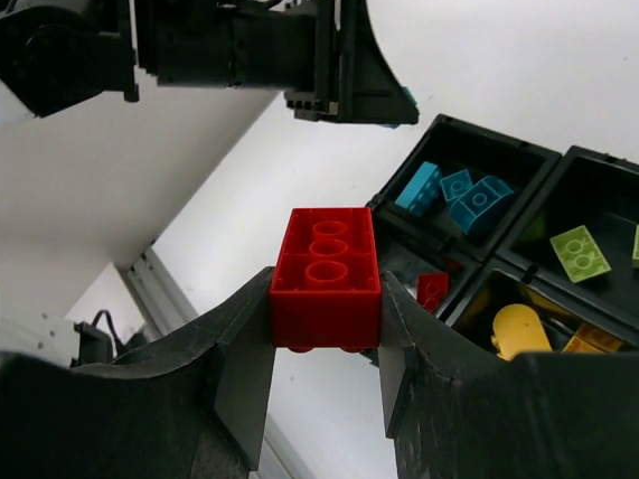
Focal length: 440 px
1. Sorting items by how far they are from the camera, farthest first, does the red lego at (326, 288) come after the lime green brick at (582, 259)?
yes
2. When the lime green brick at (582, 259) is spotted before the red lego at (326, 288) during a straight side-to-side glance across the photo, toward which side, right or left, is the glance moving?
left
3. Suppose a leash fixed at the camera lets a toy go as far as the lime green brick at (582, 259) at most. Could the toy get to the red lego at (326, 288)?
yes
